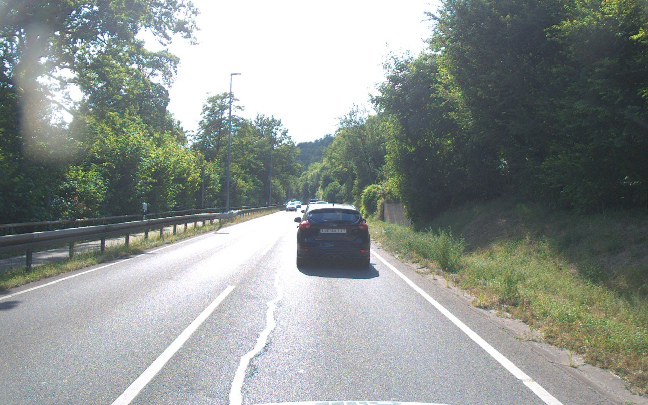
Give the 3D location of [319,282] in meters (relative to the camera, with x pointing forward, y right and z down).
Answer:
(10.31, -0.18, 1.51)

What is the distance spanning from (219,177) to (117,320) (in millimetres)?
47422

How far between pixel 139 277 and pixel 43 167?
11.3 meters

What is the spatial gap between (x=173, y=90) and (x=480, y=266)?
48.4m

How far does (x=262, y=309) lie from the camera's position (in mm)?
7767

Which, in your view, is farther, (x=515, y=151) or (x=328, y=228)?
(x=515, y=151)

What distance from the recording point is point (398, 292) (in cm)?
939

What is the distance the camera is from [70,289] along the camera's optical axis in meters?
9.41

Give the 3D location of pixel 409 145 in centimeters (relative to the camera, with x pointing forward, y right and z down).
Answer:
(2522, 372, -238)

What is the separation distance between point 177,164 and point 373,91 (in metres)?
17.0

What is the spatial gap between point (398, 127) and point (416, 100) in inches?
83.1

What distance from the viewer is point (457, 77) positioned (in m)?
16.9

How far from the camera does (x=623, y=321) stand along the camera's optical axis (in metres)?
6.61

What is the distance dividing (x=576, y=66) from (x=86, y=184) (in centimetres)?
1920

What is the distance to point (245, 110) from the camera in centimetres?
6898

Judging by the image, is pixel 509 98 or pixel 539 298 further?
pixel 509 98

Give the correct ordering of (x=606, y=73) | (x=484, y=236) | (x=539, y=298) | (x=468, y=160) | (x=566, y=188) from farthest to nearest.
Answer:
(x=468, y=160) > (x=484, y=236) > (x=566, y=188) > (x=606, y=73) > (x=539, y=298)

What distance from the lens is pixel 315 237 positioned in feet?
40.8

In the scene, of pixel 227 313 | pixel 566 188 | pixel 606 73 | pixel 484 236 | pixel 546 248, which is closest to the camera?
pixel 227 313

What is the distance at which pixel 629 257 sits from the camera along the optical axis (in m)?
9.08

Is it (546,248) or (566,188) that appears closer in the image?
(546,248)

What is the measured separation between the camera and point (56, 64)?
50.3 ft

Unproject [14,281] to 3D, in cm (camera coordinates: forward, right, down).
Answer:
(996, -576, 144)
